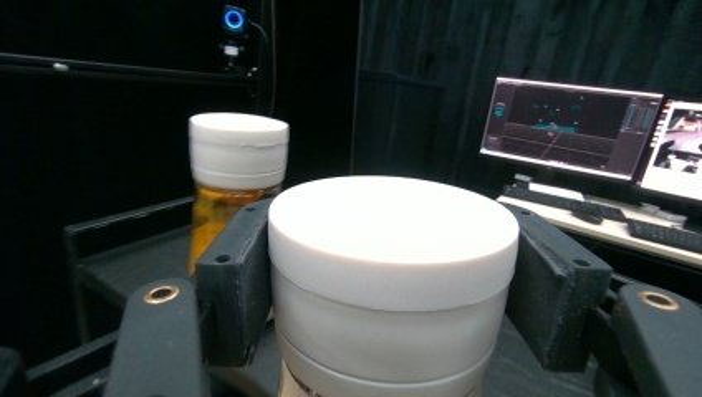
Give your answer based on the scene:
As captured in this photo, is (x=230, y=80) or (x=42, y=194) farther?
(x=230, y=80)

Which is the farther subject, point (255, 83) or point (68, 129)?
point (255, 83)

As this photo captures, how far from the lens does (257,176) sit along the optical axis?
20.4cm

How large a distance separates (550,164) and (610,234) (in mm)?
458

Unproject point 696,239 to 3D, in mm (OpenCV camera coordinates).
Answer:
(1060, 126, 1098)

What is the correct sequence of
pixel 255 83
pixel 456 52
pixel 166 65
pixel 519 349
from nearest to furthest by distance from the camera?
pixel 519 349, pixel 166 65, pixel 255 83, pixel 456 52

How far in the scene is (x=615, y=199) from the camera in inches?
57.60

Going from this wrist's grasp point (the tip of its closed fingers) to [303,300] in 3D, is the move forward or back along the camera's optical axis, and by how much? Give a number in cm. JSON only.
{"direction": "back", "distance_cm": 4.5}

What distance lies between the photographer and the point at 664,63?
4.569 feet

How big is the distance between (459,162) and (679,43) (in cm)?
97.7

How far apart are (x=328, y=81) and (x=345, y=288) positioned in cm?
128.3

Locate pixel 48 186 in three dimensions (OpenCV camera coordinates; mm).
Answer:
(-750, -30, 889)

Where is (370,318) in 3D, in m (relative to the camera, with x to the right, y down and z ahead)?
(0.003, 0.021, 0.062)

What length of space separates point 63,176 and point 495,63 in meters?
1.818

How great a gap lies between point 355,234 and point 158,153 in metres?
1.205

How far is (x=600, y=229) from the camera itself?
1140mm

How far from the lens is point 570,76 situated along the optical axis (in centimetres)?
159.8

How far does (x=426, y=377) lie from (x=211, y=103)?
4.269 feet

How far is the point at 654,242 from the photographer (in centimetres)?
105.4

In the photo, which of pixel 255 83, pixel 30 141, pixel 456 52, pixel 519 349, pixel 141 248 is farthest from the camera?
pixel 456 52

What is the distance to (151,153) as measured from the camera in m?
1.090

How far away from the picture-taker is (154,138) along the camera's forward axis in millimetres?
1089

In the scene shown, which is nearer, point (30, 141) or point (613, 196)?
point (30, 141)

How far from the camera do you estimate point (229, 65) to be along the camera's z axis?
4.091ft

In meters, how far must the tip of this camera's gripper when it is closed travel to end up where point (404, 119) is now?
1.496

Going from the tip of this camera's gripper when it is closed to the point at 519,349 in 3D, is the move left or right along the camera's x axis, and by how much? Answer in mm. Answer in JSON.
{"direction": "right", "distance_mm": 109}

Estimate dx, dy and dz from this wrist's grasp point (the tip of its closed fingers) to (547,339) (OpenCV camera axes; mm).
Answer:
(29, 21, -43)
